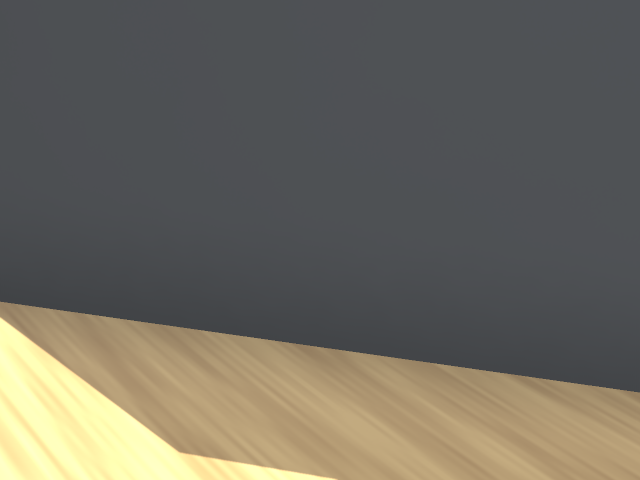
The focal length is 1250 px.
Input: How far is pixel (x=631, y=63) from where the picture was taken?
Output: 32.4cm
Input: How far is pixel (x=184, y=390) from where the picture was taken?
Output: 34.2cm
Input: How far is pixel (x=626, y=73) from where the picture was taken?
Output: 32.5cm
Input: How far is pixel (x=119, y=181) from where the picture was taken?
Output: 37.7cm
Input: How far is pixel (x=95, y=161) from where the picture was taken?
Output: 37.8cm
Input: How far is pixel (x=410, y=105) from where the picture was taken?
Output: 34.4cm
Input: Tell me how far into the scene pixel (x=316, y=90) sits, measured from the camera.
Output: 35.1cm
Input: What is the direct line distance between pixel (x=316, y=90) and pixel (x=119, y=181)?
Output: 6.9cm
